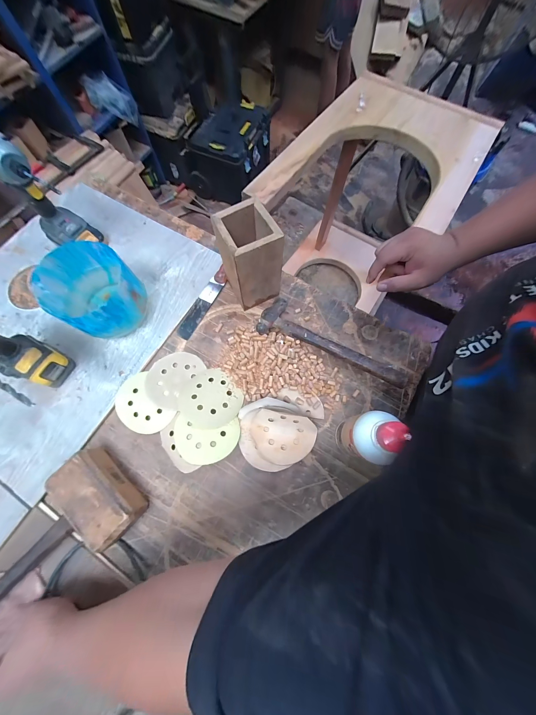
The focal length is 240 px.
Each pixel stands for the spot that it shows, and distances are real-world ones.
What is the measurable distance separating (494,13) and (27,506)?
2673mm

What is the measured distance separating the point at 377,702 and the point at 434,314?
165.7 cm

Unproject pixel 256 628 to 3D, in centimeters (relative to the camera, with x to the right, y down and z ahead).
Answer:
(-0.8, 19.8, 17.5)

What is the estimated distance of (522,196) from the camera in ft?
1.056

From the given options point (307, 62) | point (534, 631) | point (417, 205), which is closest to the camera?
point (534, 631)

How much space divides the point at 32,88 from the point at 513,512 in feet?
5.487

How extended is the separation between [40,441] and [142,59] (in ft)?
5.831

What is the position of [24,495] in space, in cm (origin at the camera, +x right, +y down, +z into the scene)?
(-41.9, 23.8, 41.2)

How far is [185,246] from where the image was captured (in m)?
0.563

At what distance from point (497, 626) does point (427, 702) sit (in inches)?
2.01

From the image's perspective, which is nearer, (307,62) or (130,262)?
(130,262)

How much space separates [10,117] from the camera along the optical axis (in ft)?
3.152

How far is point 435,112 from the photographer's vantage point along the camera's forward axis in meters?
0.550

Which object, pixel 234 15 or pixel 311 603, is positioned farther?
pixel 234 15

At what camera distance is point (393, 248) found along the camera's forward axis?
374 millimetres

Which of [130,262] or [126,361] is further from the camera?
[130,262]

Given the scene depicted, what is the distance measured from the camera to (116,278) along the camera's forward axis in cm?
50.9

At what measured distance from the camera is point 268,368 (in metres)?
0.471

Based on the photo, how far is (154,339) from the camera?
0.506 meters

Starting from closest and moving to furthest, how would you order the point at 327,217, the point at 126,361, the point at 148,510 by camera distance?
the point at 148,510 → the point at 126,361 → the point at 327,217

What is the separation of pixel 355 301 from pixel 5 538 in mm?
1065

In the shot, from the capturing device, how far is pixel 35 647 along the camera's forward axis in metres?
0.273

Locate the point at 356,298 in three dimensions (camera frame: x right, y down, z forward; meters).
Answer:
(0.344, -0.230, 0.927)
